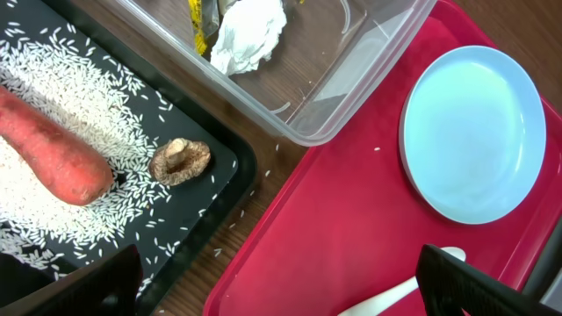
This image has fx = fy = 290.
> Operator question: is the pale blue plate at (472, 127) on the right of the gripper? (yes/no)
Yes
> Tell me the along-axis distance from the gripper's tips to the carrot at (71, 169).
Approximately 3.7 in
> Could you estimate how far the black tray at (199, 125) is from the camera?
Approximately 9.6 in
